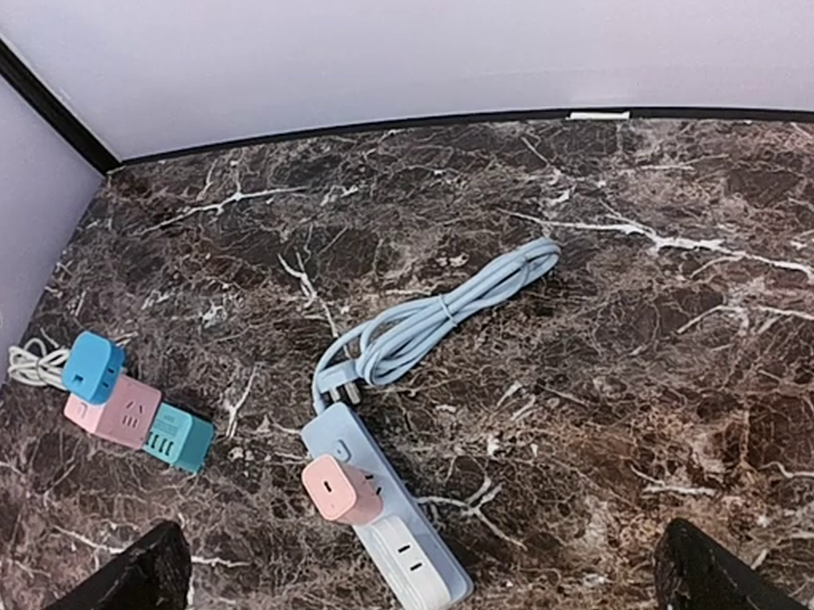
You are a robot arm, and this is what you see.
Estimate the camera-relative 3D coordinates of the socket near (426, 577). Units: cm. Axes: x right, y down, z forward.
Answer: (0.3, 15.9, 26.6)
What are the components, in cm, of the vector that starts at the fingertips and ends at the pink plug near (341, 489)? Use camera axes x right, y down, z forward.
Answer: (-4.9, 7.7, 22.9)
